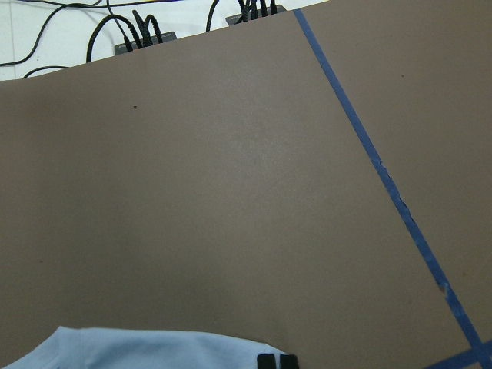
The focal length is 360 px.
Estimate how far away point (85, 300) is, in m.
0.30
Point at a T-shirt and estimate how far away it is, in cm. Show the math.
Location: (93, 347)
Edges: (36, 348), (273, 348)
Size in pixels = 273 - 36 = 237 px
Real size ≈ 19.0 cm
Depth = focal length · real size / size in pixels = 360 · 19.0 / 237 = 28.9 cm
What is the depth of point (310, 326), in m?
0.29
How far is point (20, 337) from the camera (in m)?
0.29
